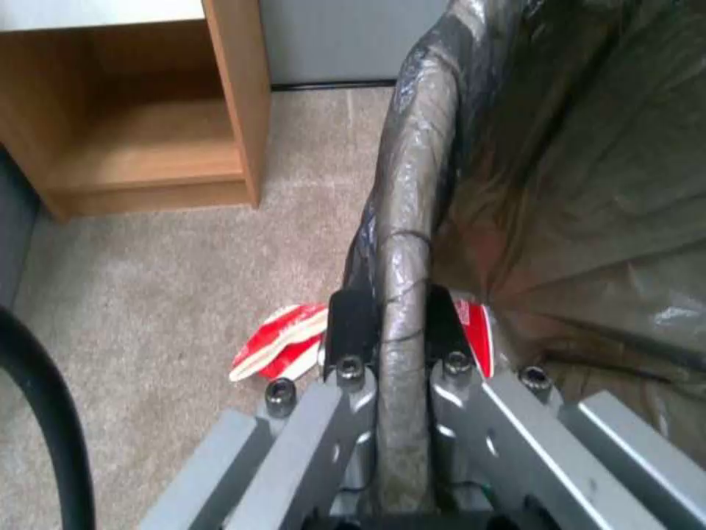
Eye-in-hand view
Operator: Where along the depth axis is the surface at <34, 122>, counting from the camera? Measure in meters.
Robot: 0.652 m
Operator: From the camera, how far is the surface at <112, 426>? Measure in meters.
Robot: 0.525 m
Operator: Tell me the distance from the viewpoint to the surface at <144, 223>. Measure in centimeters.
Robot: 70.3 cm
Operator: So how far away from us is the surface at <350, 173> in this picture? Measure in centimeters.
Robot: 75.7 cm
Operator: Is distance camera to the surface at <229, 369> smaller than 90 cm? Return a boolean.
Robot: True
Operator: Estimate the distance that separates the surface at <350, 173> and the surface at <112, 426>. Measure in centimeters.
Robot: 53.0 cm
